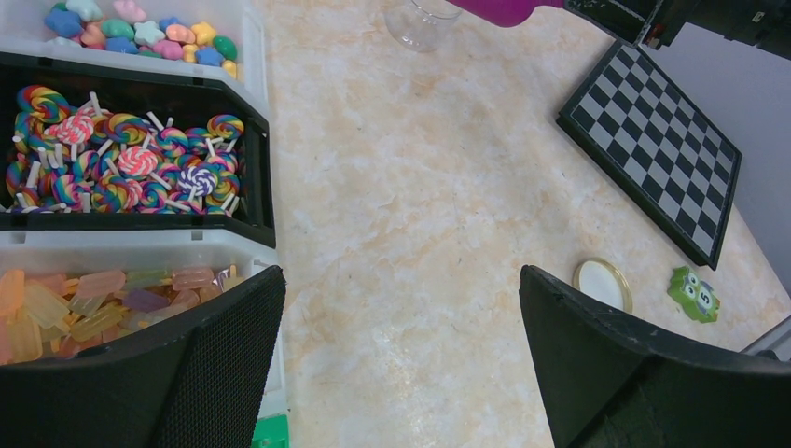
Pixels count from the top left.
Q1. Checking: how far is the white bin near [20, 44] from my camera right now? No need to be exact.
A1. 255 mm

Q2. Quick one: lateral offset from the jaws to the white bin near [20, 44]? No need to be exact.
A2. left: 244 mm

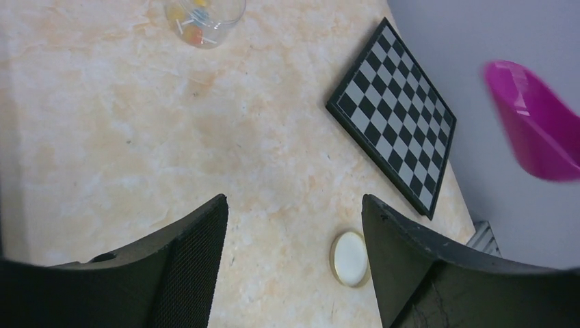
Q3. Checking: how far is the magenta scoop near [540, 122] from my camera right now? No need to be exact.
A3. 210 mm

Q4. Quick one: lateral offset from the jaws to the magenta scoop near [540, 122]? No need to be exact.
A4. right: 177 mm

